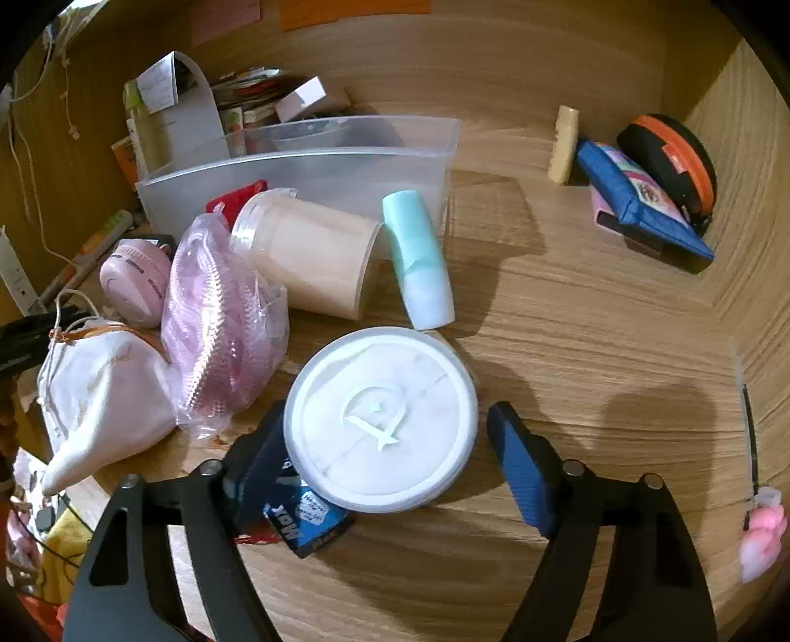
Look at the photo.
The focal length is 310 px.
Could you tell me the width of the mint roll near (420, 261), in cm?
2.5 centimeters

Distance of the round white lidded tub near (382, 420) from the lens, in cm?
9.0 centimeters

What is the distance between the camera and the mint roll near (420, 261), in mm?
142 millimeters

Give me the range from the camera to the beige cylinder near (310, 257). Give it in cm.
13.2 centimeters

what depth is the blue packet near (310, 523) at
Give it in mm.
92 millimeters

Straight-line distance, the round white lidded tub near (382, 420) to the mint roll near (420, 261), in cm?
8.1 centimeters

